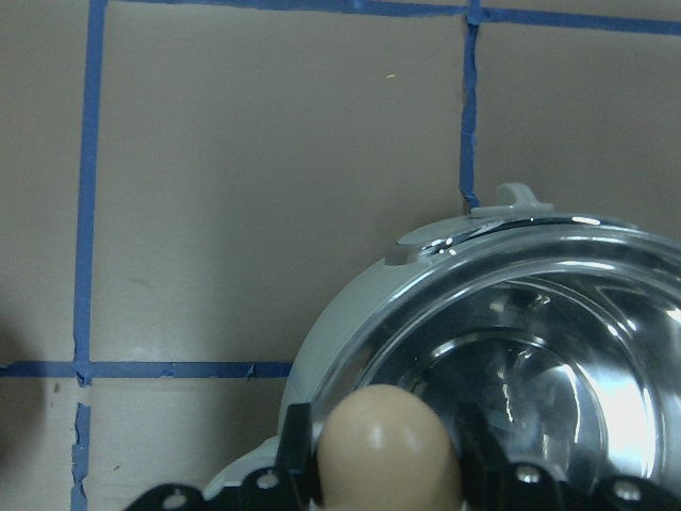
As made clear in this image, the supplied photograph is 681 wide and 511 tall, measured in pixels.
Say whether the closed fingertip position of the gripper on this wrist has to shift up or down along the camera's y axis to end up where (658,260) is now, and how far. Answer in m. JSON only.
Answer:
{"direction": "up", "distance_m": 0.056}

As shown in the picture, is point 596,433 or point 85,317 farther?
point 85,317

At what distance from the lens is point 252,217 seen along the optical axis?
1.042 feet

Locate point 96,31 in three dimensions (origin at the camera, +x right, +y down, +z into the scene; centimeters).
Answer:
(-15.7, -14.4, 31.2)

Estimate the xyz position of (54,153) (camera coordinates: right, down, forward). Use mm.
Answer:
(-181, -65, 309)

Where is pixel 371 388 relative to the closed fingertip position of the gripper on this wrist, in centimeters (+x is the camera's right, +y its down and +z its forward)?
(-0.3, -1.6, -0.4)

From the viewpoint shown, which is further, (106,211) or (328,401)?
(106,211)

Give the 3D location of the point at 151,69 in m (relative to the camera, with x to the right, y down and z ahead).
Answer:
(-0.122, -0.120, 0.314)

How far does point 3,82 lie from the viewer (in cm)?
30.7

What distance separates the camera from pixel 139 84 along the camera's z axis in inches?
12.35

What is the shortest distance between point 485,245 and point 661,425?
0.16 metres

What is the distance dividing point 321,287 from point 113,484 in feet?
0.59

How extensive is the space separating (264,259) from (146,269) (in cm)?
7.4

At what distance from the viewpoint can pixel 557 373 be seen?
0.940ft

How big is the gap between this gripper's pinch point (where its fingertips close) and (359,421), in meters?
0.02

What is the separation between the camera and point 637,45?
340mm

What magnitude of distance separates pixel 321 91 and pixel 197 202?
109 millimetres

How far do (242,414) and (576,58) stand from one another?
326 millimetres

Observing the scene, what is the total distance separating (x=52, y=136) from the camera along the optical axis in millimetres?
309

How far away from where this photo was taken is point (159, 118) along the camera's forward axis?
314 mm

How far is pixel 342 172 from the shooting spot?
32.3 centimetres

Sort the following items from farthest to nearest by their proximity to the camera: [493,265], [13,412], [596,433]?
[13,412] > [596,433] > [493,265]

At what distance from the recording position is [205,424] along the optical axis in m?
0.31

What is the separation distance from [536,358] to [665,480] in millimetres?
87

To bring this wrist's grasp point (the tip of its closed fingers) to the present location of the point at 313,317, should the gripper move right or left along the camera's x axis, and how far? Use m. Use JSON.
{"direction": "left", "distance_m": 0.032}

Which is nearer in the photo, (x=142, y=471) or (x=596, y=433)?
(x=596, y=433)

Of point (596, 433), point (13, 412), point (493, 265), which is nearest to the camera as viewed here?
point (493, 265)
